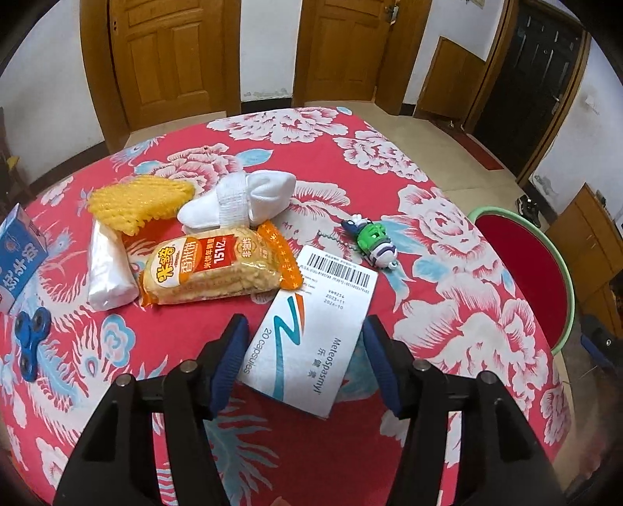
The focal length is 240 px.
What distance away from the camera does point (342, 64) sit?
1459 millimetres

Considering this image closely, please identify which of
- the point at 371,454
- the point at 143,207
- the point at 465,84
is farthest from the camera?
the point at 465,84

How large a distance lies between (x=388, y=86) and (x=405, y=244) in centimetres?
216.3

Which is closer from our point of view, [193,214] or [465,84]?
[193,214]

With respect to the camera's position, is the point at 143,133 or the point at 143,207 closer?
the point at 143,207

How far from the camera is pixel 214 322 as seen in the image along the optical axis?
0.435 feet

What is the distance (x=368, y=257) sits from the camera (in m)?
0.162

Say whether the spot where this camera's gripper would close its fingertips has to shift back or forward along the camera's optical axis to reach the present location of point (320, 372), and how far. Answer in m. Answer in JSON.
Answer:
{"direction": "back", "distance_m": 0.027}

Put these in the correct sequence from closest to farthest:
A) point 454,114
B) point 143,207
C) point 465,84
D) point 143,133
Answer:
1. point 143,207
2. point 143,133
3. point 465,84
4. point 454,114

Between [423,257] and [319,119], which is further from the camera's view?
[319,119]

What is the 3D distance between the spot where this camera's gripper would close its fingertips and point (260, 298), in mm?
34

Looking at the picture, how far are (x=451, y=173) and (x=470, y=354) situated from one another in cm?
156.8

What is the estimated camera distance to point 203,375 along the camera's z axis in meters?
0.070

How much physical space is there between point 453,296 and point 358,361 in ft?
0.303

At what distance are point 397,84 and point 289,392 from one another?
7.237ft

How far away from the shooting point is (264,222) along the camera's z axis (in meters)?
0.149

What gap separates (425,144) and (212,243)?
1.845m

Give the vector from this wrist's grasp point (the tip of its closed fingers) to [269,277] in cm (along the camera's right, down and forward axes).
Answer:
(-2.1, -2.4, -0.4)

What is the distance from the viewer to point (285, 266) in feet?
0.427

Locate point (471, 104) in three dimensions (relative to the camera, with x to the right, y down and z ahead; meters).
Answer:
(1.714, -1.613, 1.680)

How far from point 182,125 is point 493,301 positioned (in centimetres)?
183.5

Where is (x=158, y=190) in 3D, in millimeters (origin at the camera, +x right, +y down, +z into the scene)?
(-122, -55, 162)

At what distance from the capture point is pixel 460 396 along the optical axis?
60 millimetres

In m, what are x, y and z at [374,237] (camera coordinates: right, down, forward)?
(0.045, -0.013, 0.157)

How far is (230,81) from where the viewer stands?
1.141 metres

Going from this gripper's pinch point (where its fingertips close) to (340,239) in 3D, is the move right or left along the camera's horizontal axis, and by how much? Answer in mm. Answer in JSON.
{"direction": "right", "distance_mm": 24}

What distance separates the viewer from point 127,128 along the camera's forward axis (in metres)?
1.216
